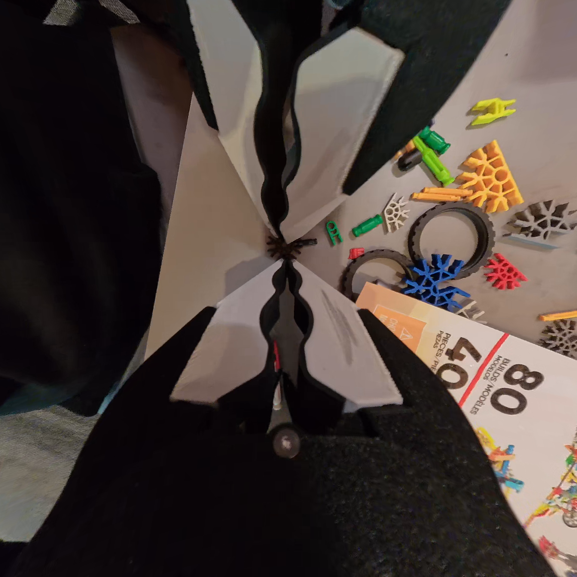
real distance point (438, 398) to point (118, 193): 10.4 inches.
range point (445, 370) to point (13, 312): 10.9 inches.
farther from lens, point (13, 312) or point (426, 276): Point (13, 312).
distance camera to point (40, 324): 6.8 inches.
